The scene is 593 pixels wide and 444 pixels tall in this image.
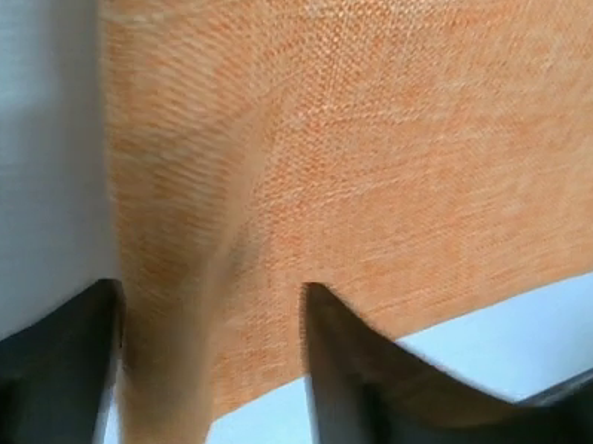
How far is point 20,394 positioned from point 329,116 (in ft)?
0.373

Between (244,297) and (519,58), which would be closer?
(244,297)

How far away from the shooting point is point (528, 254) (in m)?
0.276

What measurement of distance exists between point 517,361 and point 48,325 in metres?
0.351

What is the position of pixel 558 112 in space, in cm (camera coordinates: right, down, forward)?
(9.8, -4.1, 23.2)

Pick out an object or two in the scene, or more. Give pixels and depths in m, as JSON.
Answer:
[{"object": "placemat", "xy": [404, 89], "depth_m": 0.180}]

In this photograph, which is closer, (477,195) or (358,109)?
(358,109)

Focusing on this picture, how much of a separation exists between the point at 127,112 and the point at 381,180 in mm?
101

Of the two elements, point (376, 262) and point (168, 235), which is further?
point (376, 262)

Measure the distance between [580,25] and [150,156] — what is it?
0.161 meters

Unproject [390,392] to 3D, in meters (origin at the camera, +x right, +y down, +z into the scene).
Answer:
(0.012, 0.023, 0.079)

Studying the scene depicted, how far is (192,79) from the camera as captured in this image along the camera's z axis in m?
0.121

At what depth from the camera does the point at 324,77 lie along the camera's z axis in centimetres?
15.8

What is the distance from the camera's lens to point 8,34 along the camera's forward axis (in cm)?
11.3

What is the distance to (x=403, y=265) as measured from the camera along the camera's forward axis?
0.745ft

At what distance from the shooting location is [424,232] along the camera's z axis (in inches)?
8.86

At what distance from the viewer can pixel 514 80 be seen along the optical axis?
20.7cm

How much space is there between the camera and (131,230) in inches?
4.99
